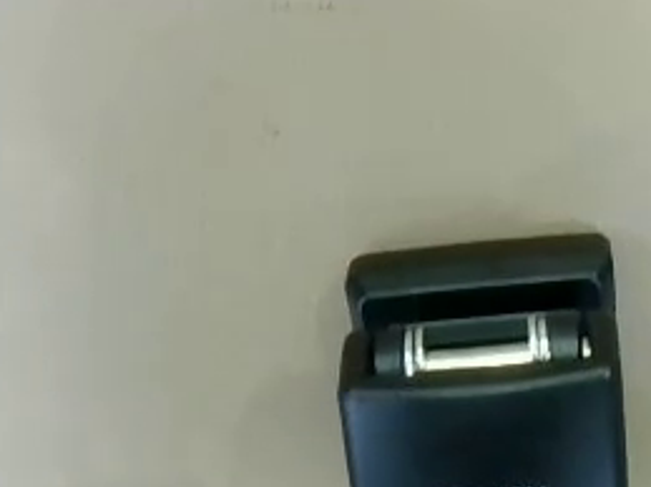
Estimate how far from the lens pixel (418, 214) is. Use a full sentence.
Pixel (418, 214) appears at a camera distance of 117 mm.
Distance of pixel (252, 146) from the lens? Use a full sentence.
Pixel (252, 146) has a depth from the camera of 118 mm.
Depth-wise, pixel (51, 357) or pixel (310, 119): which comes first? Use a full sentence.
Of pixel (51, 357) and pixel (310, 119), the camera is closer to pixel (310, 119).
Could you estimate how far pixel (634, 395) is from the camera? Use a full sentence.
The depth of pixel (634, 395) is 122 mm.
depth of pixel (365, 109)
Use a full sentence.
The photo places pixel (365, 109) at a depth of 113 mm.
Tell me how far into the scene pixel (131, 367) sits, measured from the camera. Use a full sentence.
The photo places pixel (131, 367) at a depth of 134 mm.
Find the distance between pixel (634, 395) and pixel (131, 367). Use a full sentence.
The Euclidean distance from pixel (634, 395) to pixel (131, 367) measures 74 mm.
